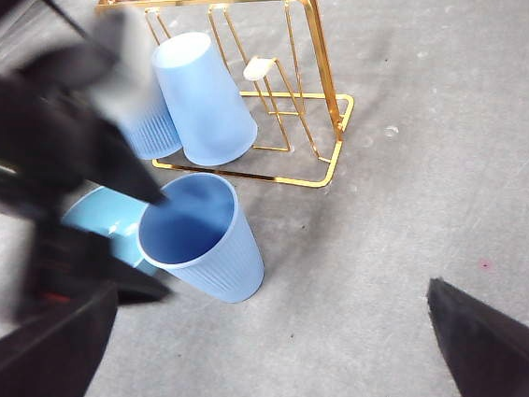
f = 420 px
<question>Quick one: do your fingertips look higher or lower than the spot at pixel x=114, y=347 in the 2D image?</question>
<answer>Higher</answer>
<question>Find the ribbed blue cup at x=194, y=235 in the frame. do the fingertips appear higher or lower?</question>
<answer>Lower</answer>
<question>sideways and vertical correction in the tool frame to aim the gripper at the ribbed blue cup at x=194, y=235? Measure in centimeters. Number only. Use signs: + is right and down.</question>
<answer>[-7, 10]</answer>
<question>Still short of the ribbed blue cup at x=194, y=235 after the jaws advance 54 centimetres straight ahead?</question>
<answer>No</answer>
